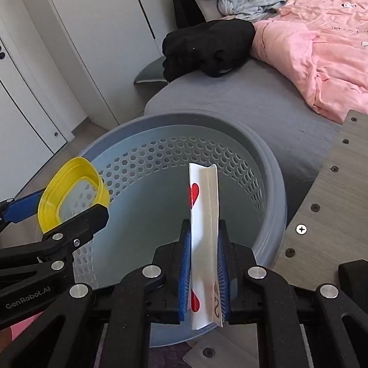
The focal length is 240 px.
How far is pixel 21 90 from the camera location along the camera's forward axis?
1.315 meters

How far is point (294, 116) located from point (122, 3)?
1.266 m

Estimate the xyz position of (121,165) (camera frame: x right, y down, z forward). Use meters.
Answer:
(-0.090, -0.027, 0.330)

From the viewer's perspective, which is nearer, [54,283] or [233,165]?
[54,283]

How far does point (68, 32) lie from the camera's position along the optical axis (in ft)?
3.124

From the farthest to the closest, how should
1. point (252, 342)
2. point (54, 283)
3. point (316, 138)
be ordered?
point (316, 138)
point (252, 342)
point (54, 283)

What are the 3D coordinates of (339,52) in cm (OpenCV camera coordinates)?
(41.5, -35.0, 46.1)

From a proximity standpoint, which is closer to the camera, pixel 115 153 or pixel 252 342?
pixel 252 342

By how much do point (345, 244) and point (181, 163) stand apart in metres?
0.246

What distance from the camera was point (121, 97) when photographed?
1375 mm

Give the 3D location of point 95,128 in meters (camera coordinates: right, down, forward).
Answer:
(-0.707, -0.419, 1.731)

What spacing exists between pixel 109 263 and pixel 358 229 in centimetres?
31.8

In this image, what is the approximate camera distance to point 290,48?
0.450 metres

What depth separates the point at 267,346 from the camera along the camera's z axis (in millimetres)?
45

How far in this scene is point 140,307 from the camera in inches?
2.44

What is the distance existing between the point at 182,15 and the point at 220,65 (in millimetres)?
994

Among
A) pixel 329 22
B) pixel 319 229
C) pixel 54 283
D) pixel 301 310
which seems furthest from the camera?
pixel 329 22

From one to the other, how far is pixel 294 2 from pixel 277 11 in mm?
128

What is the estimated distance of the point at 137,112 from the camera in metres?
1.499

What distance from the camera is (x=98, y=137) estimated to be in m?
1.640

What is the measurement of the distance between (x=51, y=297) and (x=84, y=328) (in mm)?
57

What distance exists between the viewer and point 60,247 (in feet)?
0.382

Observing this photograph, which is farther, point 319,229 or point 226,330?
point 319,229
